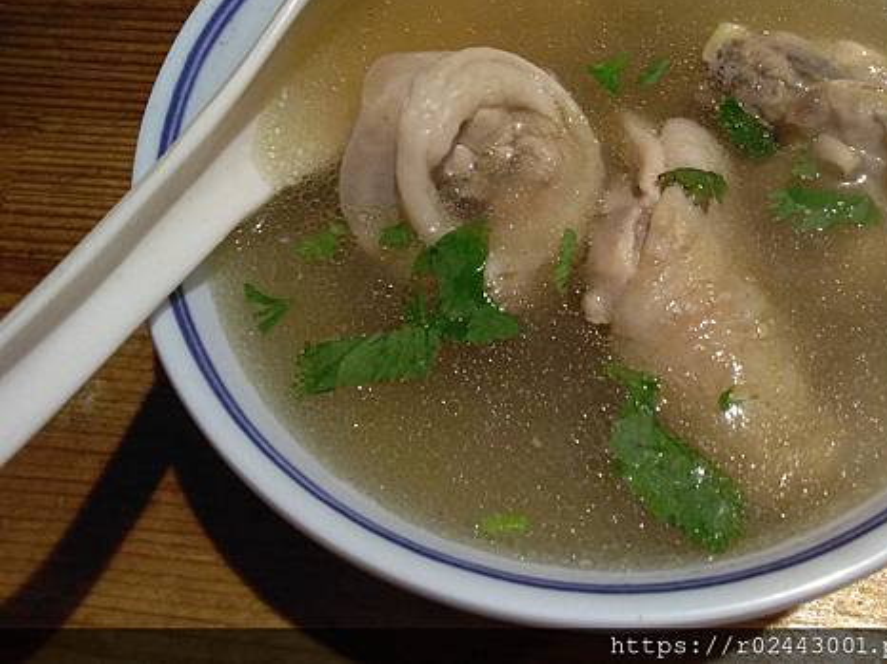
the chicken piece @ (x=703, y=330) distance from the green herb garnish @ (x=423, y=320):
4.5 centimeters.
